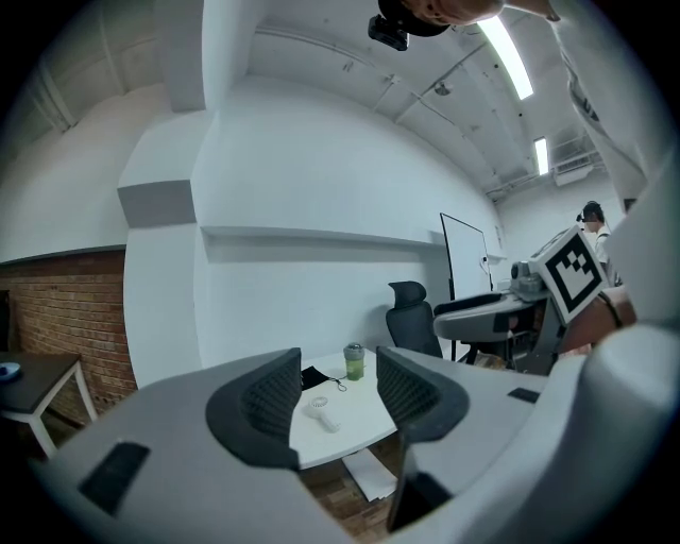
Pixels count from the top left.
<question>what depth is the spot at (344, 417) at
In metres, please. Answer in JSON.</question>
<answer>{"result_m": 0.385}</answer>
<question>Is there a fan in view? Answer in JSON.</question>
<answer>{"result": true}</answer>
